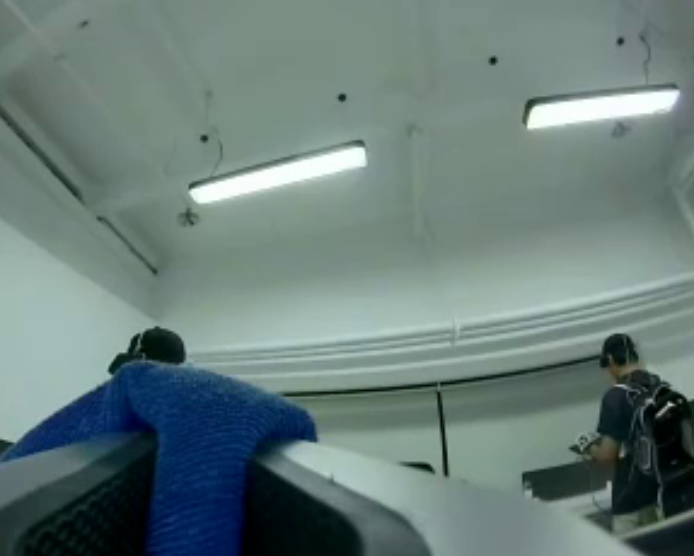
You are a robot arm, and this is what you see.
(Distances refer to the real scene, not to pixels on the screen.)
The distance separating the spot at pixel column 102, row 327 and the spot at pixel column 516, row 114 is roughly 356 centimetres.
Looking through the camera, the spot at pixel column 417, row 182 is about 289 centimetres away.
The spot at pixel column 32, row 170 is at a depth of 197 centimetres.
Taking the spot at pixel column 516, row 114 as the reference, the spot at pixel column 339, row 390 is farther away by 62 centimetres.
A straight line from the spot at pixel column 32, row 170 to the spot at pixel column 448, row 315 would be 341 centimetres long.
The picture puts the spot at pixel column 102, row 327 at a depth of 245 centimetres.
